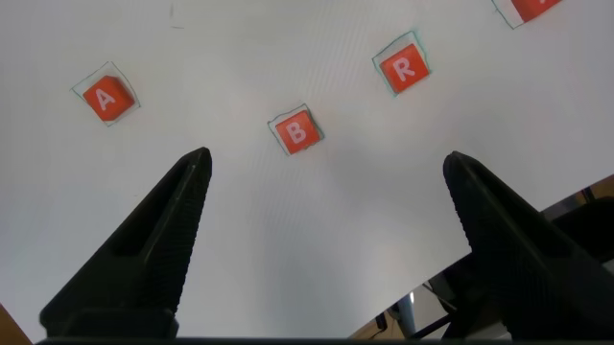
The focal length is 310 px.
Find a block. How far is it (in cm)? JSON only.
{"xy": [107, 96], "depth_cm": 27.6}
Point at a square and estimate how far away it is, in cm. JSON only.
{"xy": [293, 126], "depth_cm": 27.1}
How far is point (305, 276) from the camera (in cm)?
31.0
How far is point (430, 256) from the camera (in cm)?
29.9
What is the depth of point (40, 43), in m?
0.287
